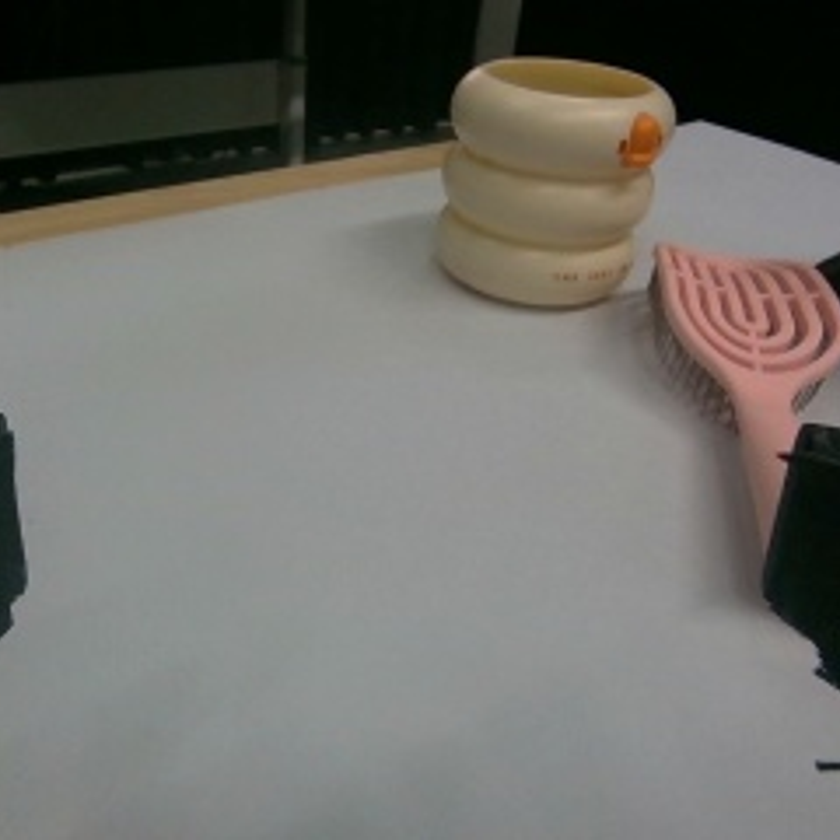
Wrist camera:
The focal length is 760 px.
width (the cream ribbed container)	0.098 meters
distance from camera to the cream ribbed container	0.323 meters
